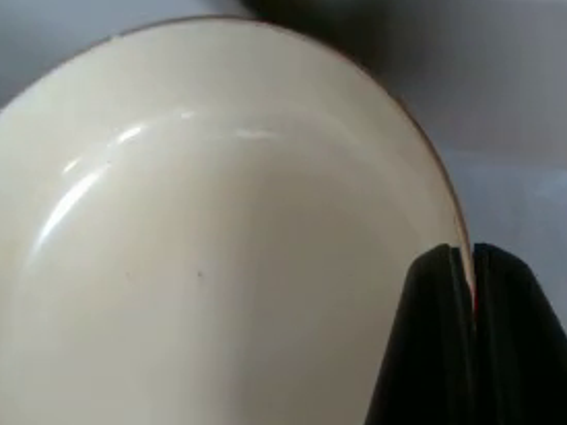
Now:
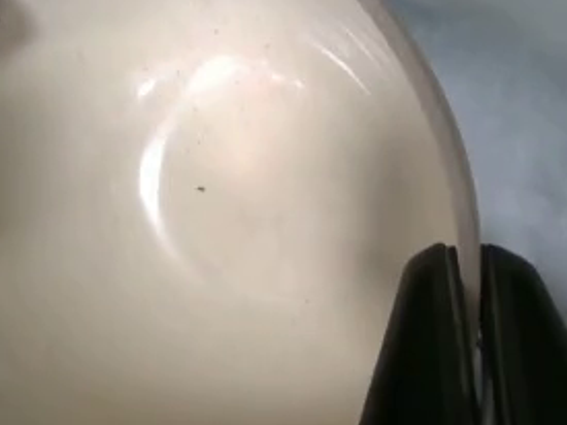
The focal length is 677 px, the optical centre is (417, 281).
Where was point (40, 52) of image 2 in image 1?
out of view
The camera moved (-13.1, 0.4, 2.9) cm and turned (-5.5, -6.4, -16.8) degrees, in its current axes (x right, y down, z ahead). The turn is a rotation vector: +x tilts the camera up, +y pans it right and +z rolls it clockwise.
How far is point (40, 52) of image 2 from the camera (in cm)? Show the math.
Same point in image 1: out of view, so can't triangulate
Estimated depth ≈ 16.5 cm
